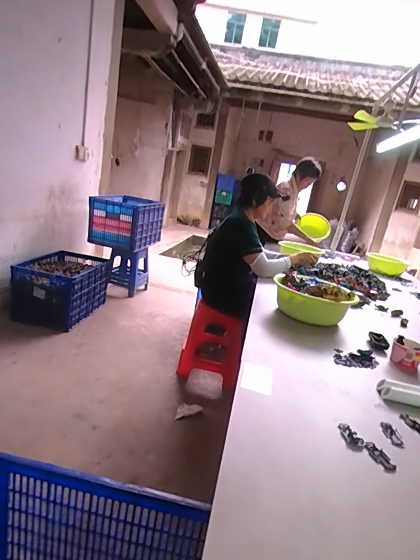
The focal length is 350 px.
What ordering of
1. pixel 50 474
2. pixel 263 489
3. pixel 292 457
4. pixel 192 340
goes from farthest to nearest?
pixel 192 340 > pixel 50 474 > pixel 292 457 > pixel 263 489

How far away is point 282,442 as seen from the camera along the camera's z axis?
64.5cm

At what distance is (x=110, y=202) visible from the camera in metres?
2.750

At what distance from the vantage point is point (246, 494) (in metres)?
0.525

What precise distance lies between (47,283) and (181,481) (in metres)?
1.482

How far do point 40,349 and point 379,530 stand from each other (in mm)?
1988

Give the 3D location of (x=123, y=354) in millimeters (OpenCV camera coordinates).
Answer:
(-533, 461, 2129)

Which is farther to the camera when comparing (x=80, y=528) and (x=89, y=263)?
(x=89, y=263)

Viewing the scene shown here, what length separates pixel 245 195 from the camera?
6.157 ft

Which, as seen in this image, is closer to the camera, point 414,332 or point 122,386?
point 414,332

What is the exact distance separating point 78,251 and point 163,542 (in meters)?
2.306

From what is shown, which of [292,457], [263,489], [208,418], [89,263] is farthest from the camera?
[89,263]

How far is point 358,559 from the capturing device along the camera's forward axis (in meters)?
0.463

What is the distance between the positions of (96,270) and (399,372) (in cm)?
200.2

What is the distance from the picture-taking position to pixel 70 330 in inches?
88.23

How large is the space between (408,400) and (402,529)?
390 millimetres

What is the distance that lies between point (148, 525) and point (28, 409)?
3.337 ft

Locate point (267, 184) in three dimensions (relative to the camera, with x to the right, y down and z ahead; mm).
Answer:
(307, -511, 1840)

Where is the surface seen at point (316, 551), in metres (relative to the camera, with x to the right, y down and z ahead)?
(0.143, 0.367, 0.466)

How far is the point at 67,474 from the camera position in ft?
2.851

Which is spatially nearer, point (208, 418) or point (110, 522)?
point (110, 522)

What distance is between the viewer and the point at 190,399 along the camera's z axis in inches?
77.08

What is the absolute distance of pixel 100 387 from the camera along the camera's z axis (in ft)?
5.968
